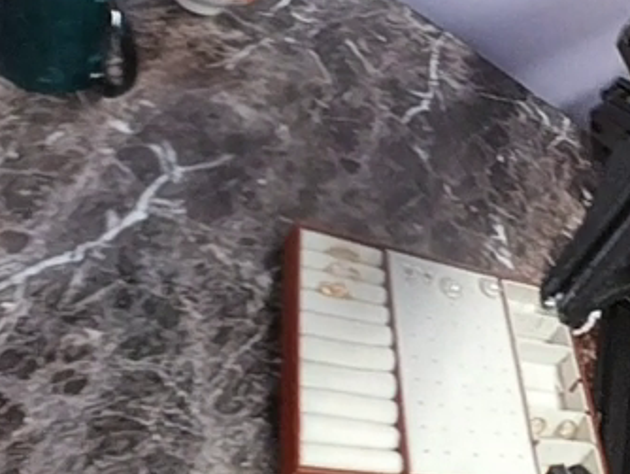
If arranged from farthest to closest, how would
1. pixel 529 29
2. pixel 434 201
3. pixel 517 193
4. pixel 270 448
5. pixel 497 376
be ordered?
1. pixel 529 29
2. pixel 517 193
3. pixel 434 201
4. pixel 497 376
5. pixel 270 448

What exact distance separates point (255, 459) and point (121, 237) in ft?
0.47

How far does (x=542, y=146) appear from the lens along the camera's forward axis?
2.029ft

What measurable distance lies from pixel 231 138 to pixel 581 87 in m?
0.49

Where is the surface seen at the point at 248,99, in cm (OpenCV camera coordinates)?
(-5.0, -10.2, 47.3)

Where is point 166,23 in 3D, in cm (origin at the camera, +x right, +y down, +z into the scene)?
(-11.9, -16.6, 48.4)

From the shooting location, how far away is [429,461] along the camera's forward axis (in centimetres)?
32.7

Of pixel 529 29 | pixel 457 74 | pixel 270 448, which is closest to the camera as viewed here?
pixel 270 448

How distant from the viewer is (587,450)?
380 millimetres

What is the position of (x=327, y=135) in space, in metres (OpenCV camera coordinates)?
(0.009, -0.077, 0.487)

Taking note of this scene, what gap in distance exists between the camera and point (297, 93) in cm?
50.1

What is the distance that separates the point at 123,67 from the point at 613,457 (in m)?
0.42

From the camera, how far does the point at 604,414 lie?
0.43m

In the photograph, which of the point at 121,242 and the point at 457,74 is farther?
the point at 457,74

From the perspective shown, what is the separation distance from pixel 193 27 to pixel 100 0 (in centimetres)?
14.9

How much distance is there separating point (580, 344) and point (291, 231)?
244 mm

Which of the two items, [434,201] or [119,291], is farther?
[434,201]

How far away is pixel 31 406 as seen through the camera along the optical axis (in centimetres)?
28.2

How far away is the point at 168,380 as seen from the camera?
32.3cm

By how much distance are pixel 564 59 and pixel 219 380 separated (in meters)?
0.59

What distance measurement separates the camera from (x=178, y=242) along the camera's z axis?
374 millimetres

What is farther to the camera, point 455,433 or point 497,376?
point 497,376

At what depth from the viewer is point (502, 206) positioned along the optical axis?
1.732 feet
